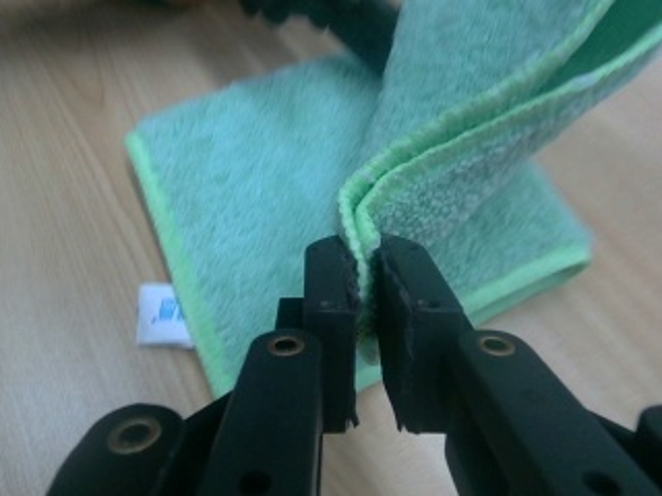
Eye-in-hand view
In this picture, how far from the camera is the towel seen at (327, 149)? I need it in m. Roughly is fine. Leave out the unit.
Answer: 0.17
